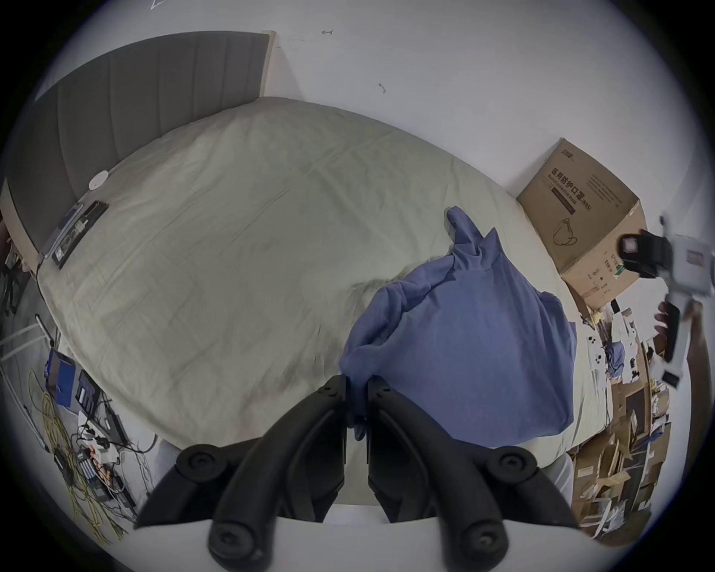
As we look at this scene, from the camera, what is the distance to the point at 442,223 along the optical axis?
0.391 m

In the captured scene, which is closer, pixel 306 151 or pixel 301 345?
pixel 301 345

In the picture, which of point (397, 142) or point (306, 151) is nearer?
point (306, 151)

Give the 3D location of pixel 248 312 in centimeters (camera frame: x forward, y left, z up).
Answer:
(19.2, 10.9, -2.5)

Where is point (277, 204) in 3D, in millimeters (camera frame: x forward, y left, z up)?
(283, 118, 121)

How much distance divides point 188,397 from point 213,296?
0.104m

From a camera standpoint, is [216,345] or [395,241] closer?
[216,345]

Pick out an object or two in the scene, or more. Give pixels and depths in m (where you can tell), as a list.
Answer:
- grey padded headboard (128, 96)
- wide bed (239, 241): 0.231 m
- cardboard box (580, 217)

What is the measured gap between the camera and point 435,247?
34.1 centimetres

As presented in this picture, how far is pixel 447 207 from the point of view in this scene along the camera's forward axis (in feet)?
1.451

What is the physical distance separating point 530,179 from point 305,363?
137.0 cm

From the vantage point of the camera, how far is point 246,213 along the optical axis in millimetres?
258

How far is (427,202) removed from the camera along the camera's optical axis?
16.61 inches

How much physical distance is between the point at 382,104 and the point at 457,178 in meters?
0.537

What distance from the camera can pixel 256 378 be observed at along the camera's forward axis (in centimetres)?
16.2

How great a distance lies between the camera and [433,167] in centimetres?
59.3

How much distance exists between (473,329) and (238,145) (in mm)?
576

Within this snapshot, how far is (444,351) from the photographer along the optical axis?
218mm
